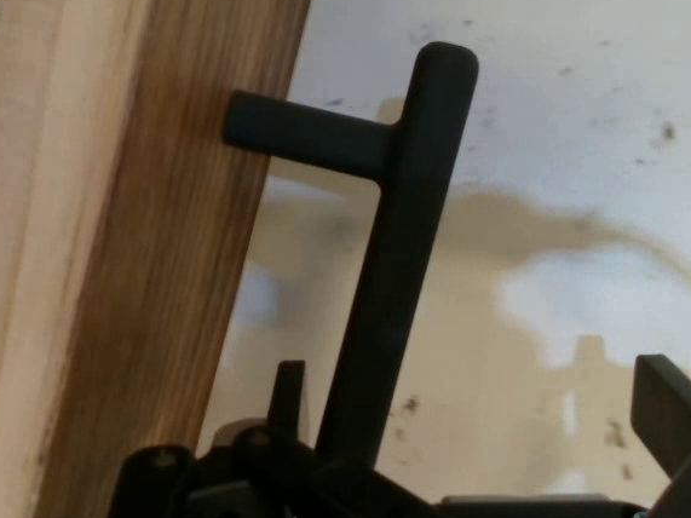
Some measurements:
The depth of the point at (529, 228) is 9.3 inches.
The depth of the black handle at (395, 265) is 6.7 inches.
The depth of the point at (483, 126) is 9.3 inches.
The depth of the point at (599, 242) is 9.1 inches.
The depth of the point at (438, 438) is 9.4 inches.
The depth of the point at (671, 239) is 9.0 inches.
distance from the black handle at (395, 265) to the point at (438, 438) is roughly 3.6 inches
